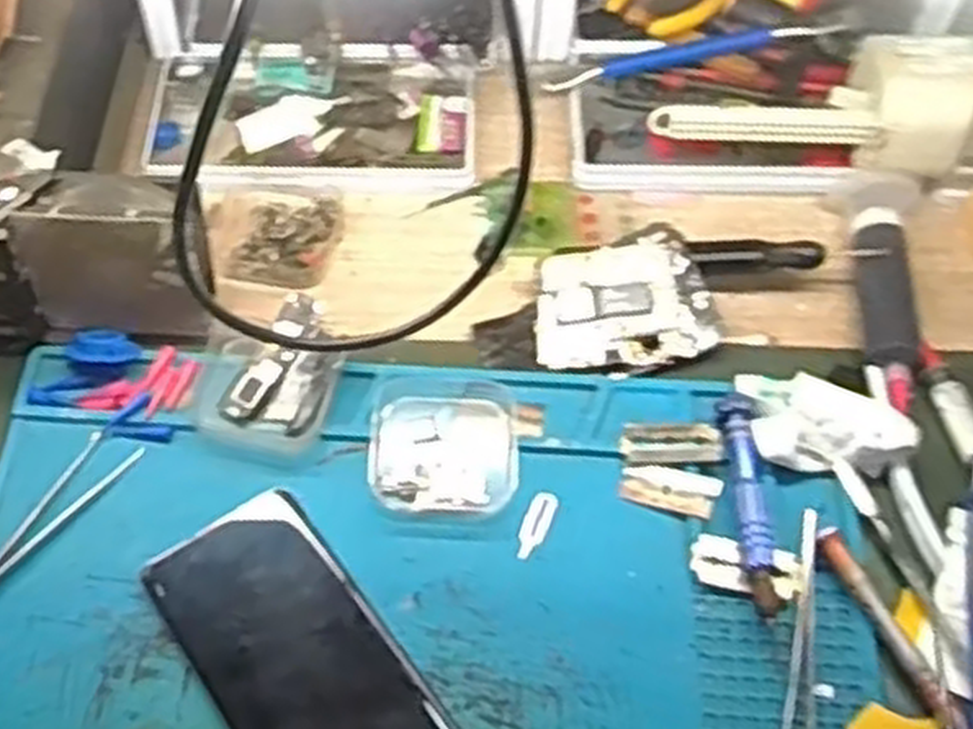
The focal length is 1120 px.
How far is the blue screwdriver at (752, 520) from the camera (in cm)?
47.2
